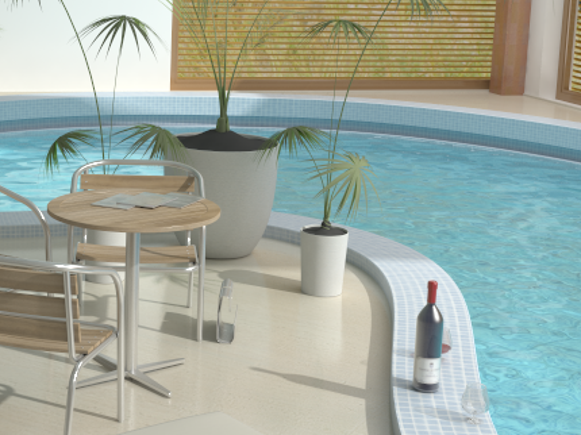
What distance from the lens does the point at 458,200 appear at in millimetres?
9908

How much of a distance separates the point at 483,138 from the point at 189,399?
8287 mm

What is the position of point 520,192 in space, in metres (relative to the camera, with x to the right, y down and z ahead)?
(1.92, -0.22, 10.35)

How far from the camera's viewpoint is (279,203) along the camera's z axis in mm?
9468

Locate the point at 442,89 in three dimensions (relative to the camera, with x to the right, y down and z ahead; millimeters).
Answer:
(1845, -1569, 14890)

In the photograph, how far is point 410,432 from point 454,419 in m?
0.23

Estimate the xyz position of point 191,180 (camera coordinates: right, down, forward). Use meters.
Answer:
(-0.47, -0.18, 5.68)

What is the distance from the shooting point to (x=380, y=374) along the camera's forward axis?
5.19m

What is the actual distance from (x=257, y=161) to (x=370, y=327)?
1.06 metres

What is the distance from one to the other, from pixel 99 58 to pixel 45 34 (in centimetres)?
67

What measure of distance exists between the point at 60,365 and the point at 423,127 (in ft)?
27.4

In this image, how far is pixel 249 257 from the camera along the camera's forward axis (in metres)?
6.89

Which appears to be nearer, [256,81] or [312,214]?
[312,214]

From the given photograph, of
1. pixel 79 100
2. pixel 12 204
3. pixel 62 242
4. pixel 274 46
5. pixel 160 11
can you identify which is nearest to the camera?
pixel 62 242

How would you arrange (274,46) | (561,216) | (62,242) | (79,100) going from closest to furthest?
(62,242) → (561,216) → (79,100) → (274,46)

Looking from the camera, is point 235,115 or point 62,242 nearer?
point 62,242

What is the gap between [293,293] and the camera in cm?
625

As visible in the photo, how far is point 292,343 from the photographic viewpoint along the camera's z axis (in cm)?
549

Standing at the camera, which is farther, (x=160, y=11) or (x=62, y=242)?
(x=160, y=11)

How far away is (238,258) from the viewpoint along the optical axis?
684 centimetres

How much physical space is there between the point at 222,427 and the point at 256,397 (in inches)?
54.9

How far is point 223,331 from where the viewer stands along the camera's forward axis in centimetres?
557

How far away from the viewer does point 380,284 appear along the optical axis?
6474 mm
